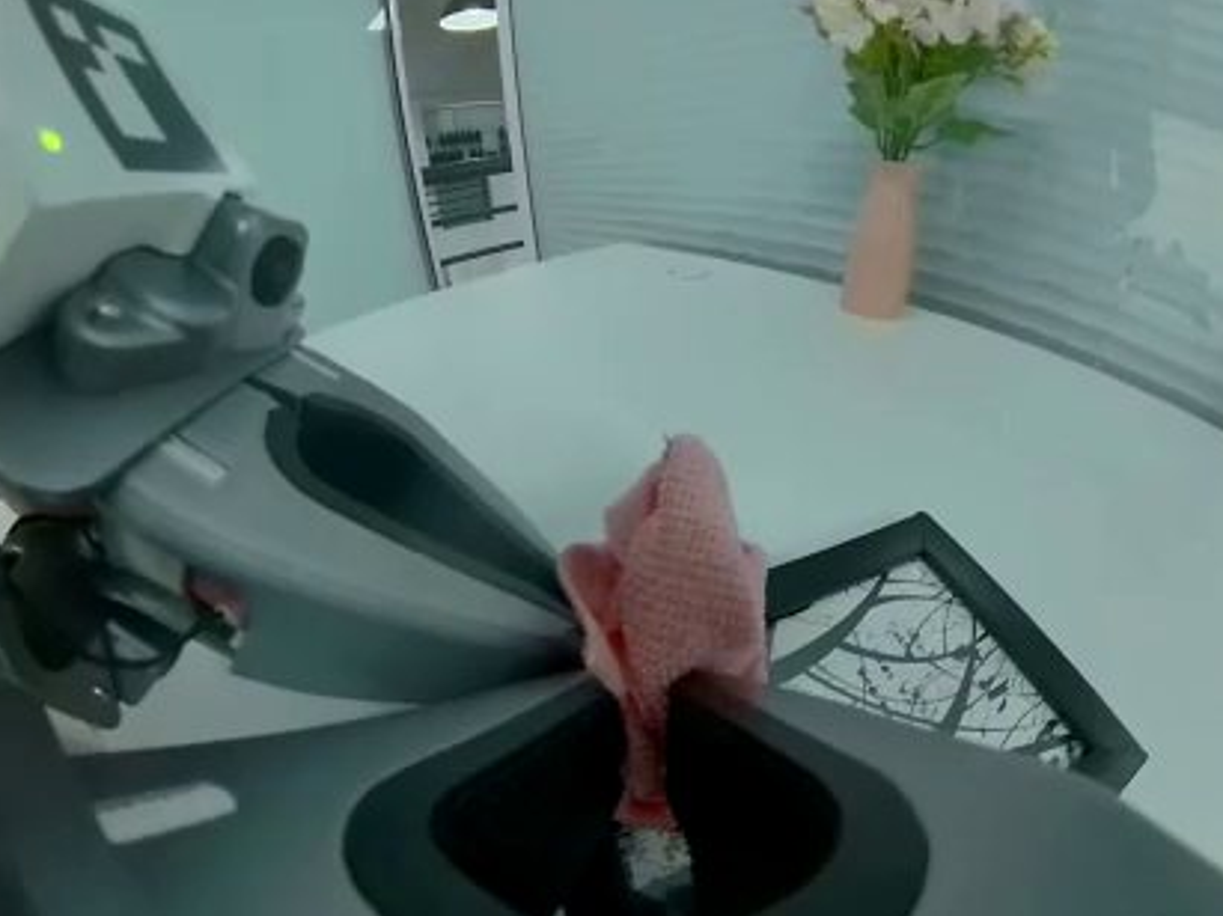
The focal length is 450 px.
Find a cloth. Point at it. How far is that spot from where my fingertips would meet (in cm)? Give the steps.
Where the fingertips would meet: at (618, 660), depth ≈ 10.7 cm
Cloth: at (665, 569), depth ≈ 10.2 cm
Ahead = object depth - fingertip depth = 10.2 - 10.7 = -0.5 cm
Right of the fingertips ≈ 1.1 cm
Down from the fingertips ≈ -2.5 cm
Distance = √(ahead² + right² + down²) = √((-0.5)² + 1.1² + (-2.5)²) = 2.8 cm
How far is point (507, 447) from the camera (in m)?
0.23
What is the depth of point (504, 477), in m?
0.21
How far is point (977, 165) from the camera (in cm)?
29.5
